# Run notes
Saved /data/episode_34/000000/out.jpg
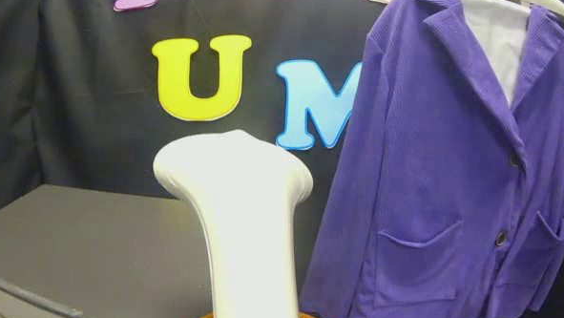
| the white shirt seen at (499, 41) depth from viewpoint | 31.9 cm |
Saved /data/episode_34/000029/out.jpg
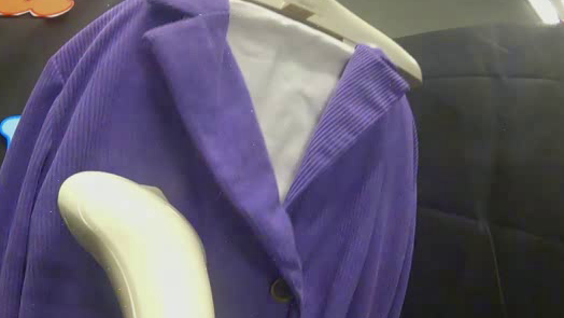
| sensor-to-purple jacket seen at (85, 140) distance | 20.1 cm |
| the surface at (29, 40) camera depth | 66.4 cm |
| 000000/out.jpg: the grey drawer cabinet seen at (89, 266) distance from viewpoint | 31.5 cm |
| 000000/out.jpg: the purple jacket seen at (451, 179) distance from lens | 35.8 cm |
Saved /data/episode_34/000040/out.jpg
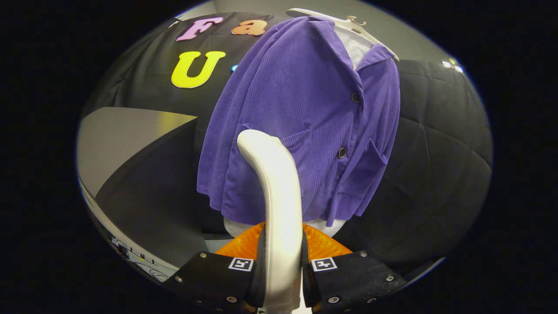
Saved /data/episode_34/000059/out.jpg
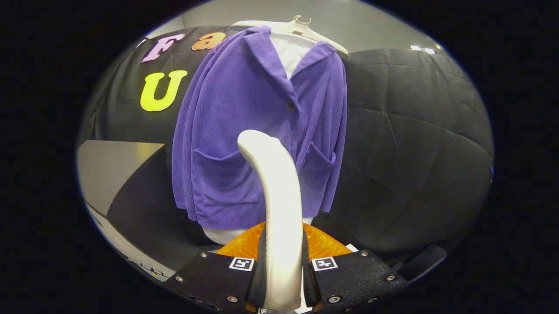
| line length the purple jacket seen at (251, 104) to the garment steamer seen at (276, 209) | 23.5 cm |
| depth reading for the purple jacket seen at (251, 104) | 25.8 cm |
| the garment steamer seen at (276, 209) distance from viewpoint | 11.2 cm |
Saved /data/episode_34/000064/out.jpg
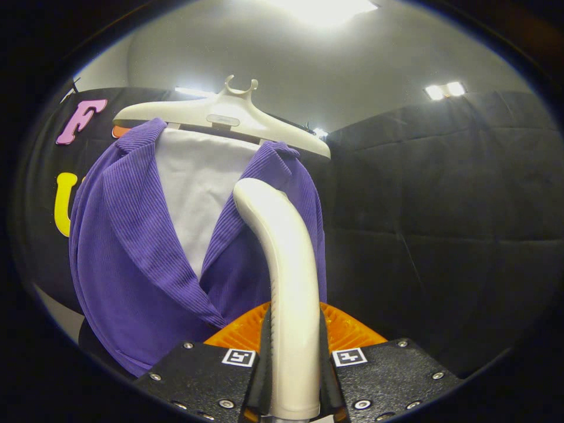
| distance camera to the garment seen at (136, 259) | 14.1 cm |
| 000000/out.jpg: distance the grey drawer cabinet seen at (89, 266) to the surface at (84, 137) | 74.7 cm |
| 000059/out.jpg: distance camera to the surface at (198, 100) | 22.2 cm |
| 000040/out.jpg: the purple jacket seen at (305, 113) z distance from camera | 23.6 cm |
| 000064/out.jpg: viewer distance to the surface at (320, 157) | 30.9 cm |
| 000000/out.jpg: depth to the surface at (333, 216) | 42.9 cm |
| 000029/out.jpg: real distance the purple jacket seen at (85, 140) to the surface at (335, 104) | 19.4 cm |
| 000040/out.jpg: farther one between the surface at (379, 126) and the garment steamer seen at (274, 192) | the surface at (379, 126) |
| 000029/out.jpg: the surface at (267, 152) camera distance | 25.7 cm |
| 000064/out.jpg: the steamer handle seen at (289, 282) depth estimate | 11.1 cm |
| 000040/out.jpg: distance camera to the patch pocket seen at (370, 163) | 26.0 cm |
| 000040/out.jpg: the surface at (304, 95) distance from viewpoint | 22.1 cm |
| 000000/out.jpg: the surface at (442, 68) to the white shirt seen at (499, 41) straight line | 11.9 cm |
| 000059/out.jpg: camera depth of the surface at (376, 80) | 53.7 cm |
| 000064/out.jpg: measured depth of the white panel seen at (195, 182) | 20.3 cm |
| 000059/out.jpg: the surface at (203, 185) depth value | 28.2 cm |
